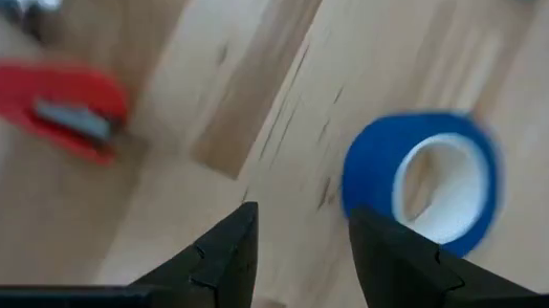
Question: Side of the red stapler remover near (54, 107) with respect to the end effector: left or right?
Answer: left

